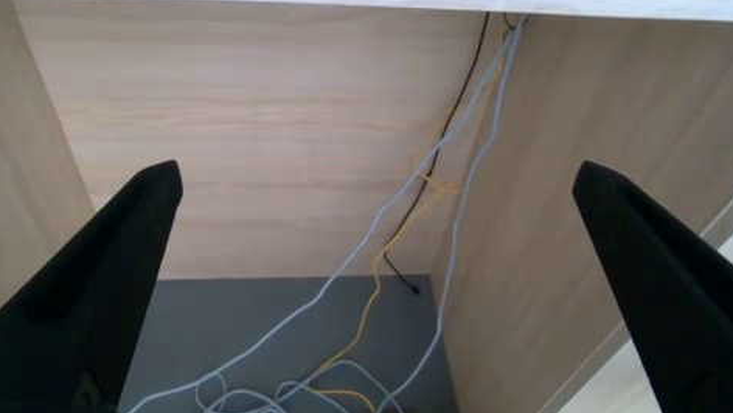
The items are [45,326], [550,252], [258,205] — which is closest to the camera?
[45,326]

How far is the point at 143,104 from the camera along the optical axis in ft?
2.674

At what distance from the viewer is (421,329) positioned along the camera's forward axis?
114.3cm

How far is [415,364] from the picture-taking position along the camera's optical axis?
3.596ft

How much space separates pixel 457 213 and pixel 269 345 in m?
0.483

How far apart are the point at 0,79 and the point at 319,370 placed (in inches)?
29.97

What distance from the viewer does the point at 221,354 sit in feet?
3.503

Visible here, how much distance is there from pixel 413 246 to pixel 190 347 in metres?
0.524

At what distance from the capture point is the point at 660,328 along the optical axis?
98 millimetres

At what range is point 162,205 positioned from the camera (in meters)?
0.115

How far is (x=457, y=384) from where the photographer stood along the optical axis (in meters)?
1.067

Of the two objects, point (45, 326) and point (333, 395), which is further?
point (333, 395)

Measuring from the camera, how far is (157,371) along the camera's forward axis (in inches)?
40.76

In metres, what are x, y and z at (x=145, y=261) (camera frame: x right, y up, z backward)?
(-0.046, -0.012, -0.106)

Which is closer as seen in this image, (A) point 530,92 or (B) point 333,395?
(A) point 530,92

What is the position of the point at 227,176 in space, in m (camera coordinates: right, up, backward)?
(-0.259, 0.054, -0.949)

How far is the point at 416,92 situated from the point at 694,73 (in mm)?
443

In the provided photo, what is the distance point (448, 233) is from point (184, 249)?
563 millimetres

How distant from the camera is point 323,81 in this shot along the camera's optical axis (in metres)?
0.825

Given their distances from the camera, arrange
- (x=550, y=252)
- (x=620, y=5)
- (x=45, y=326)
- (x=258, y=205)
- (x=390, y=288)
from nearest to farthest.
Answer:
1. (x=45, y=326)
2. (x=620, y=5)
3. (x=550, y=252)
4. (x=258, y=205)
5. (x=390, y=288)

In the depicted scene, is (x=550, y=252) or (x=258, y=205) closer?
(x=550, y=252)

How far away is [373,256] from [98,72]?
665 millimetres

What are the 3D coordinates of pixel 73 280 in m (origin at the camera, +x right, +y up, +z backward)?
(-0.050, -0.013, -0.086)
